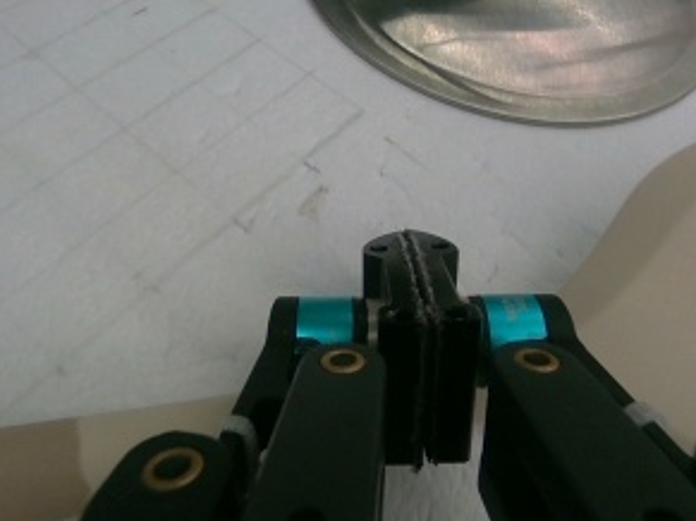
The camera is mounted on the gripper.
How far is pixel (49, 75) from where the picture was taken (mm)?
138

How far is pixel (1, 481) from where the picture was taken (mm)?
75

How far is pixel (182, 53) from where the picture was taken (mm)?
146

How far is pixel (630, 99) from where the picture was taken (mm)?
149

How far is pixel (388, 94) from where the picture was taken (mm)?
146

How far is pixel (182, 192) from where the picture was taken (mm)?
124

